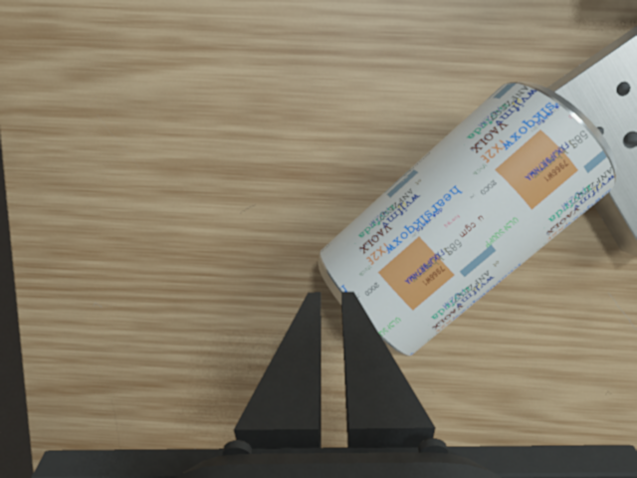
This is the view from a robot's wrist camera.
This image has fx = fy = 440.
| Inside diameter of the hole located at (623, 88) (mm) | 7 |
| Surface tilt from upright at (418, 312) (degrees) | 74 |
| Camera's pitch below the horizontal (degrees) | 79 |
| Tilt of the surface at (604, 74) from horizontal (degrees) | 0 |
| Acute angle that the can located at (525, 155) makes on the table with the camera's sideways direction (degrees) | 43 |
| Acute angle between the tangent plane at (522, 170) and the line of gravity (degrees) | 76 |
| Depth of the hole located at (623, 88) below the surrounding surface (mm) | 9 |
